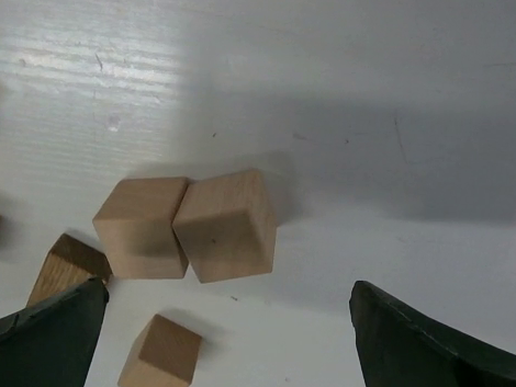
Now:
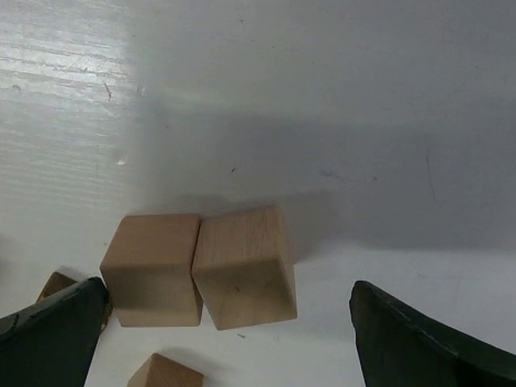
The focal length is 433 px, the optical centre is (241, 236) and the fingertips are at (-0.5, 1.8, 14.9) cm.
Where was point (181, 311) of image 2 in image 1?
[166, 263]
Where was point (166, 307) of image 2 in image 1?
[152, 258]
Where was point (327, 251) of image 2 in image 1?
[307, 214]
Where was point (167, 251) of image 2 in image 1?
[152, 207]
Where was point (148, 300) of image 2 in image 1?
[136, 252]
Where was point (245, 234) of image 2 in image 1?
[223, 192]
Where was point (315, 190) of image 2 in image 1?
[291, 153]
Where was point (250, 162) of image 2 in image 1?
[230, 127]
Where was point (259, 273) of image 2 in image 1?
[232, 226]
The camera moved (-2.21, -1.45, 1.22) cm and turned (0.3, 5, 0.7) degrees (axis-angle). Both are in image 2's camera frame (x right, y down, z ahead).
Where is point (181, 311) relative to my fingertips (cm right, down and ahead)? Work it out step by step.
Same point in image 1: (166, 263)
Lens distortion: small
Corrected for the turn = (166, 263) rotated by (-0.3, -5, -0.7) degrees = (127, 267)
Shift in x = 127 - 181 = -54 px
Pixels from centre = 127 - 241 = -114 px
Depth = (focal length * move right - pixels from centre * move ahead) / shift = (433 * (-2.21) - (-114) * 1.22) / (-54) = (-956.93 - (-139.08)) / (-54) = -817.85 / (-54) = 15.1 cm
Right of the camera = (x - centre x) * depth / focal length = (181 - 241) * 15.1 / 433 = -2.1 cm
Down from the camera = (y - centre y) * depth / focal length = (311 - 236) * 15.1 / 433 = 2.6 cm
Offset = (right, down, depth) - fingertips = (-2.1, 2.6, 15.1) - (-0.5, 1.8, 14.9) = (-1.6, 0.8, 0.2) cm
Between the fingers? yes
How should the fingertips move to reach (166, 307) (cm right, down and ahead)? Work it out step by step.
Same point in image 1: (152, 258)
Lens distortion: small
Corrected for the turn = (152, 258) rotated by (-0.3, -5, -0.7) degrees = (112, 262)
Shift in x = 112 - 166 = -54 px
Pixels from centre = 112 - 241 = -129 px
Depth = (focal length * move right - pixels from centre * move ahead) / shift = (433 * (-2.21) - (-129) * 1.22) / (-54) = (-956.93 - (-157.38)) / (-54) = -799.55 / (-54) = 14.8 cm
Right of the camera = (x - centre x) * depth / focal length = (166 - 241) * 14.8 / 433 = -2.6 cm
Down from the camera = (y - centre y) * depth / focal length = (307 - 236) * 14.8 / 433 = 2.4 cm
Offset = (right, down, depth) - fingertips = (-2.6, 2.4, 14.8) - (-0.5, 1.8, 14.9) = (-2.1, 0.6, -0.1) cm
Between the fingers? maybe
